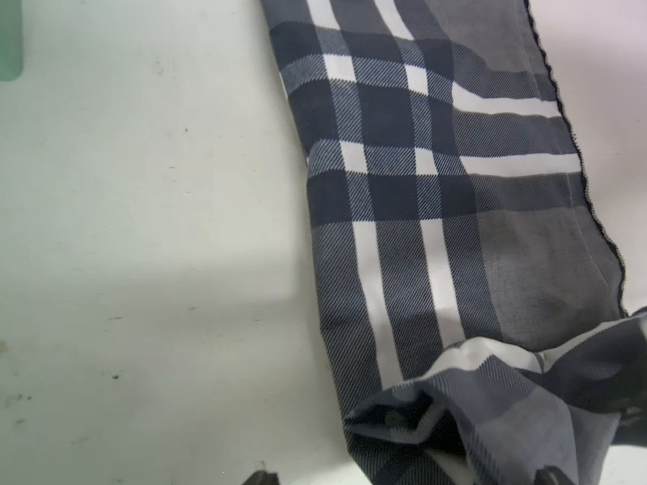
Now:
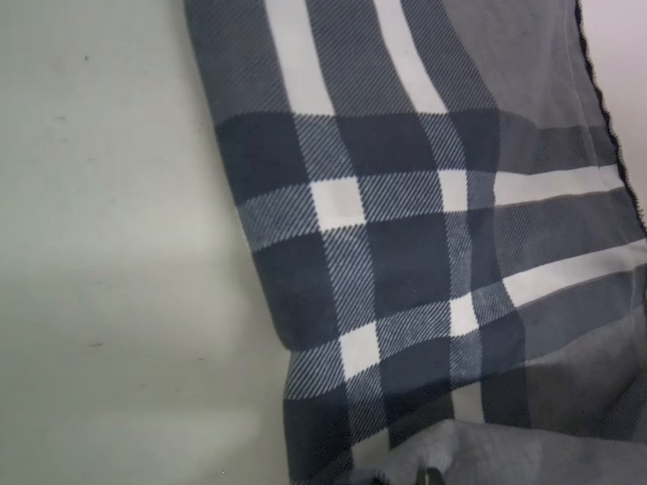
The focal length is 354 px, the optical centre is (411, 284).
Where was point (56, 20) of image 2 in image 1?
[169, 110]
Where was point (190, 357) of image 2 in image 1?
[249, 319]
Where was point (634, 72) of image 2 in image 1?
[589, 108]
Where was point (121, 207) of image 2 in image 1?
[207, 222]
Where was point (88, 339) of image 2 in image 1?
[187, 305]
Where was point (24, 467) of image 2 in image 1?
[151, 383]
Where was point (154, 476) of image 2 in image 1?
[227, 397]
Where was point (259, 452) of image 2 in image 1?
[295, 386]
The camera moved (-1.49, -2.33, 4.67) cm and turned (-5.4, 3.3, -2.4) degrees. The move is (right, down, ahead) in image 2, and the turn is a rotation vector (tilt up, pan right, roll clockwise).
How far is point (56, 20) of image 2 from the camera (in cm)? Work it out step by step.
In image 1: (169, 110)
Lens distortion: small, but non-square pixels can throw off triangulation
Depth by eye ≈ 10.1 cm
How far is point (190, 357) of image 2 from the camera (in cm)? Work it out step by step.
In image 1: (249, 319)
Lens distortion: small
Corrected for the turn = (249, 319) rotated by (5.4, -3.3, 2.4) degrees = (224, 279)
Shift in y = 279 - 357 = -78 px
Pixels from centre = 279 - 284 = -5 px
Depth = (focal length * move down - pixels from centre * move ahead) / shift = (354 * (-2.33) - (-5) * 4.67) / (-78) = (-824.82 - (-23.35)) / (-78) = -801.47 / (-78) = 10.3 cm
